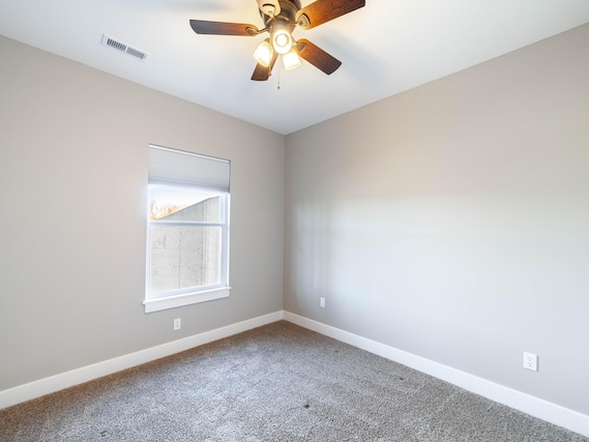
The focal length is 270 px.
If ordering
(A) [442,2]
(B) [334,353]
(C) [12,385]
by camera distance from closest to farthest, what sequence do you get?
(A) [442,2], (C) [12,385], (B) [334,353]

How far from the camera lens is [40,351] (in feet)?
7.07

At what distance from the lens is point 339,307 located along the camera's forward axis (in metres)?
3.21

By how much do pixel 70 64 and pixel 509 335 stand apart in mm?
4112

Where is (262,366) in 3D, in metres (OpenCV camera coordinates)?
(-0.30, 1.38, 2.59)

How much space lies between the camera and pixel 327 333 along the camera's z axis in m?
3.30

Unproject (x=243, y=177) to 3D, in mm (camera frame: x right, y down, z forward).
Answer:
(-644, -554, 3487)

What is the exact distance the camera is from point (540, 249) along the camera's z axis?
1.93 meters

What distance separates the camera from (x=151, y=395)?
2.14m

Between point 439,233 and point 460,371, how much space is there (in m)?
1.17

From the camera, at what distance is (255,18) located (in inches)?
71.0

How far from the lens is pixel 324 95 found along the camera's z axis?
9.12 ft

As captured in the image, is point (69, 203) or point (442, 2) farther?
point (69, 203)

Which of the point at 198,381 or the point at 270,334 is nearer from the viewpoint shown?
the point at 198,381

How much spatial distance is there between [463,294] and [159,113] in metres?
3.31

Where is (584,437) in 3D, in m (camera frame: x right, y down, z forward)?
(1.86, 1.39, 1.71)

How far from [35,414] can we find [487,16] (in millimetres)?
4040

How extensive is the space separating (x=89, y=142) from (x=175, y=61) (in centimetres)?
101

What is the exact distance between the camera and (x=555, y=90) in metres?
1.88

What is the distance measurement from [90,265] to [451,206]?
10.4ft

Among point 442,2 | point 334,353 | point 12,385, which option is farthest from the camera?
point 334,353

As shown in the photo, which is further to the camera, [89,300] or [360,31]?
[89,300]

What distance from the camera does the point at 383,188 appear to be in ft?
9.34
